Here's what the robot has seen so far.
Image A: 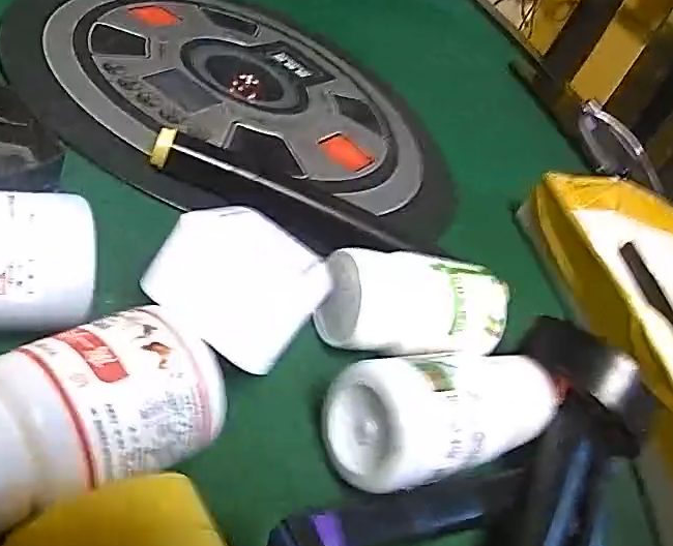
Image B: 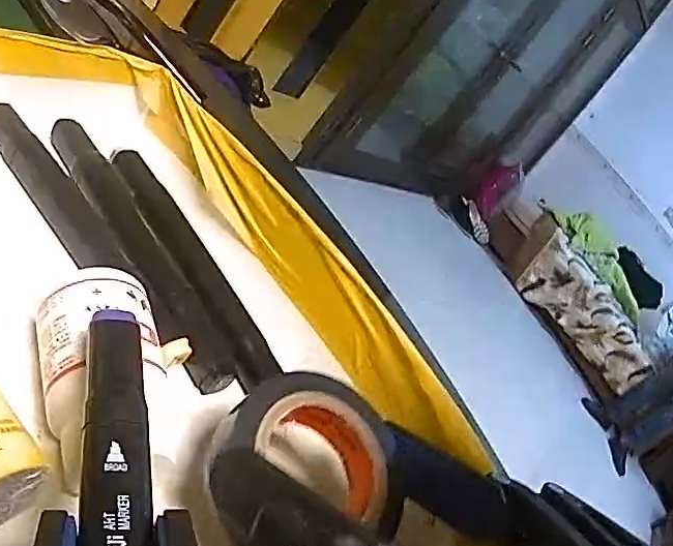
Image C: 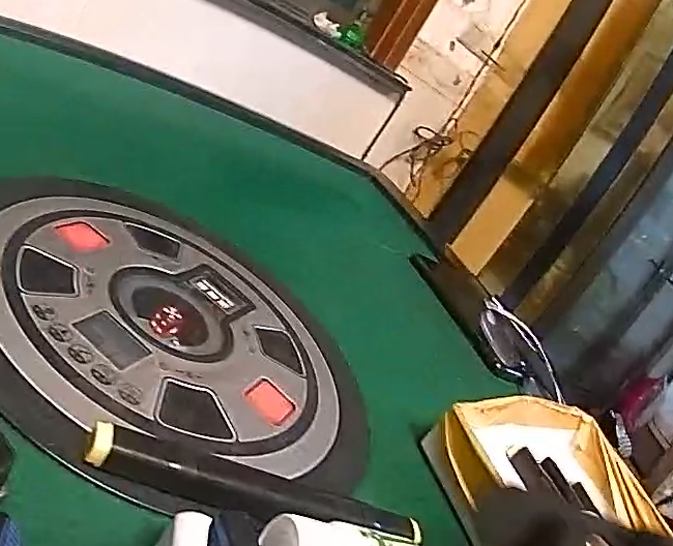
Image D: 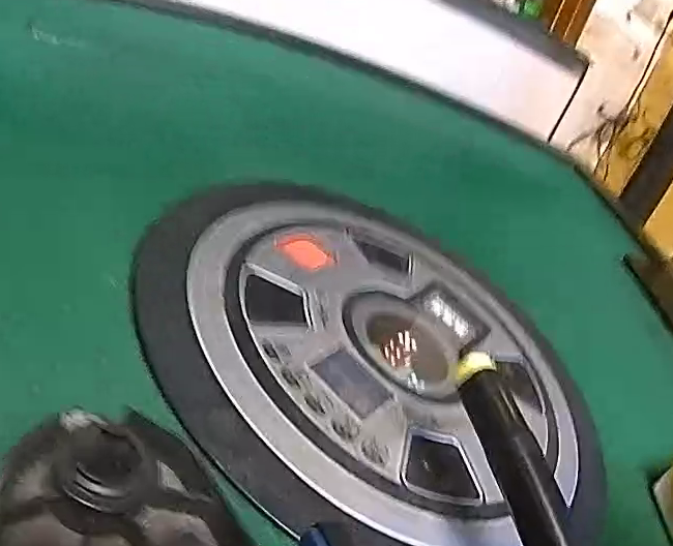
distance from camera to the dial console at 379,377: 9.5 in
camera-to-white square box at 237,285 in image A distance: 6.0 in
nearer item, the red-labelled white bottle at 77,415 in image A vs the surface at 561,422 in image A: the red-labelled white bottle at 77,415 in image A
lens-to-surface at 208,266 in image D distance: 9.8 in
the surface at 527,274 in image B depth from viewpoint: 147.6 in
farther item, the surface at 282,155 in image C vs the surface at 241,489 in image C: the surface at 282,155 in image C
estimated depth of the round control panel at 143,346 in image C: 10.1 in
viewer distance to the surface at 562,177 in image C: 65.4 in
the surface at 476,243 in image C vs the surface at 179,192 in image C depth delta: 51.8 in
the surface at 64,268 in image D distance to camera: 8.3 in
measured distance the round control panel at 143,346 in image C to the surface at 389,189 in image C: 23.7 in
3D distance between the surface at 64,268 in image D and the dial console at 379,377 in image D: 4.9 in
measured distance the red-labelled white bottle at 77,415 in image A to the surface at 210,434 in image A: 1.3 in
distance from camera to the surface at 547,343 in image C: 120.3 in
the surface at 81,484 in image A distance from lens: 4.2 in
